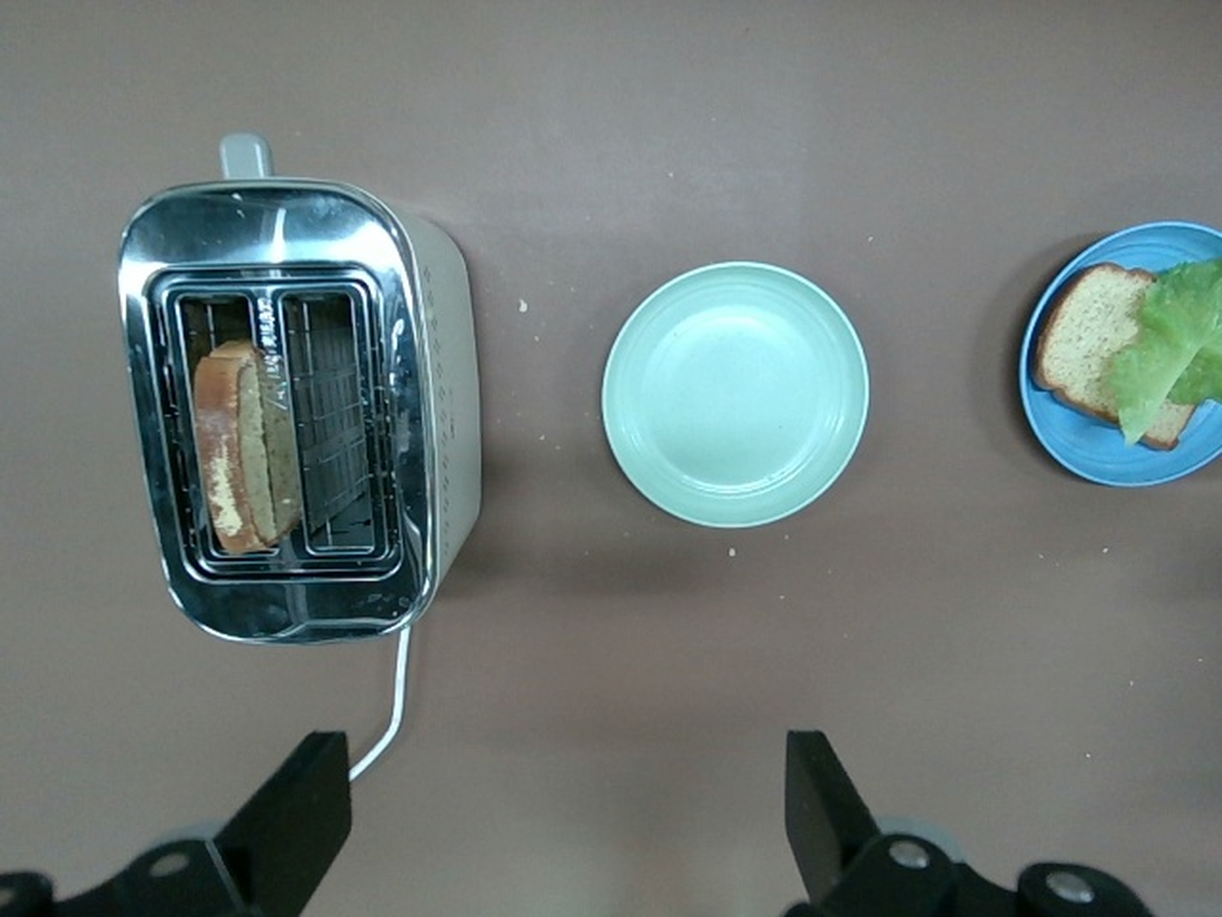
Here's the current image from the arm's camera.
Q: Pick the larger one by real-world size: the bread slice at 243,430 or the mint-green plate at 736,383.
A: The mint-green plate
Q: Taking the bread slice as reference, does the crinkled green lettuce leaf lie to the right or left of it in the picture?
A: Right
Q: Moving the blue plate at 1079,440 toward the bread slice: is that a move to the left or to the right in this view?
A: Left
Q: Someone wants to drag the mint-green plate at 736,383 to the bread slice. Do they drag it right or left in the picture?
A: Left
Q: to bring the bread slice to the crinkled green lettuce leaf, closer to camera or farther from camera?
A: Farther
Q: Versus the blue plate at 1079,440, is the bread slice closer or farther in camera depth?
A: Closer
